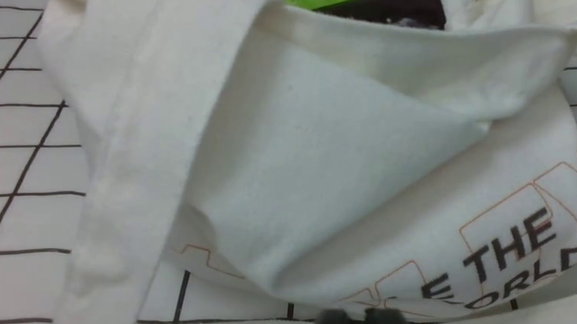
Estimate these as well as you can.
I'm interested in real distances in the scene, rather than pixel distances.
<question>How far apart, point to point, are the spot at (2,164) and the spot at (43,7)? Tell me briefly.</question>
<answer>My estimate is 17.5 centimeters.</answer>
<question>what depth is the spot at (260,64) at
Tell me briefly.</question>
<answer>That's 18.7 centimeters.</answer>
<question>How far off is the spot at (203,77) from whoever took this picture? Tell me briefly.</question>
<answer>It's roughly 17.5 centimeters from the lens.</answer>
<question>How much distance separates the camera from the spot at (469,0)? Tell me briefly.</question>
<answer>About 26.4 centimeters.</answer>
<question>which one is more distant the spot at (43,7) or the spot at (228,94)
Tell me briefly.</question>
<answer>The spot at (43,7) is further.</answer>
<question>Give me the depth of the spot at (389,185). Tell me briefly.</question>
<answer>The depth is 20.0 centimeters.</answer>
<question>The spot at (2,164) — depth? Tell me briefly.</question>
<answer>The camera is 37.7 centimeters from the spot at (2,164).</answer>
